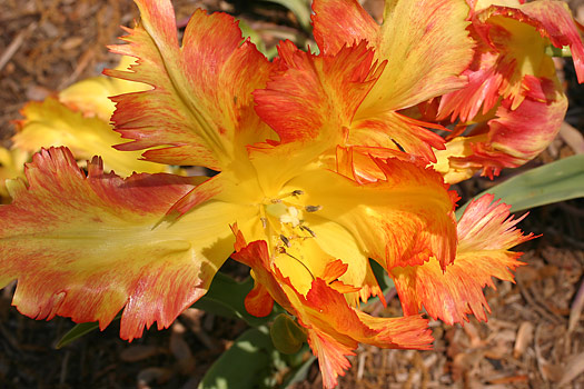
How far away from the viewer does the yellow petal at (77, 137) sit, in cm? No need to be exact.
38 centimeters
